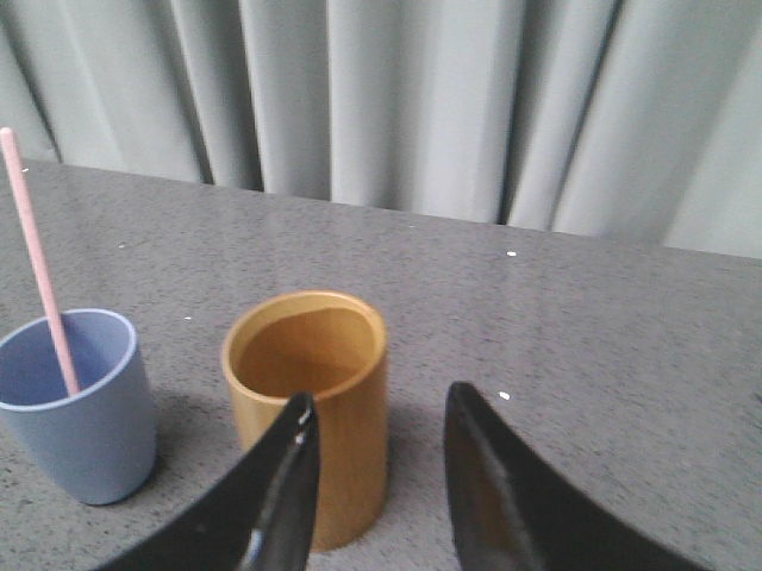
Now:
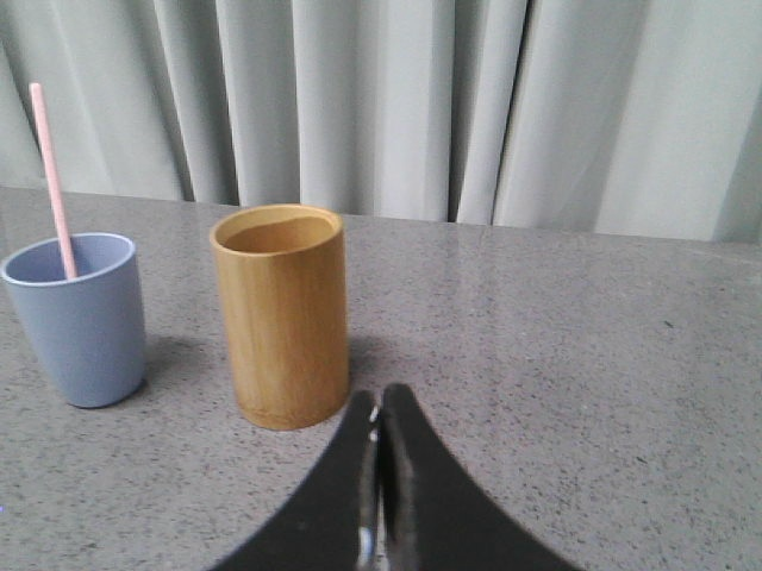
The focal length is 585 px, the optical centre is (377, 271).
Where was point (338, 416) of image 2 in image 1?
[373, 534]
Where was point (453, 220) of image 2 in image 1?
[505, 221]
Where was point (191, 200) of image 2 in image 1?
[210, 182]
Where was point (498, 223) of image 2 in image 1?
[558, 228]
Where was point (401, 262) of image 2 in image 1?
[446, 287]
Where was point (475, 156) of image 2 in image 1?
[537, 155]
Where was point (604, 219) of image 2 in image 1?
[685, 228]
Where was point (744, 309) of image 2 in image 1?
out of view
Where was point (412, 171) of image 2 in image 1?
[461, 168]
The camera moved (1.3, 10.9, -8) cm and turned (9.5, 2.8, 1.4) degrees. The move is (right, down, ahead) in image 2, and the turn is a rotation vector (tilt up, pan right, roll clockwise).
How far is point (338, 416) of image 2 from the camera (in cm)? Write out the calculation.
In image 1: (373, 534)
Lens distortion: small
With the camera's turn undone = (373, 534) rotated by (-9.5, -2.8, -1.4) degrees = (351, 662)
Disparity in y = 662 - 416 = 246 px
Pixels from centre = 662 - 271 = 391 px
Depth = (focal length · move down - pixels from centre · move ahead) / disparity = (585 · 10.9 - 391 · (-8)) / 246 = (6376.5 - (-3128)) / 246 = 9504.5 / 246 = 38.6 cm
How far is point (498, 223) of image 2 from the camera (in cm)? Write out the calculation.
In image 1: (558, 228)
Lens distortion: small
With the camera's turn undone = (558, 228) rotated by (-9.5, -2.8, -1.4) degrees = (527, 321)
Disparity in y = 321 - 223 = 98 px
Pixels from centre = 321 - 271 = 50 px
Depth = (focal length · move down - pixels from centre · move ahead) / disparity = (585 · 10.9 - 50 · (-8)) / 98 = (6376.5 - (-400)) / 98 = 6776.5 / 98 = 69.1 cm
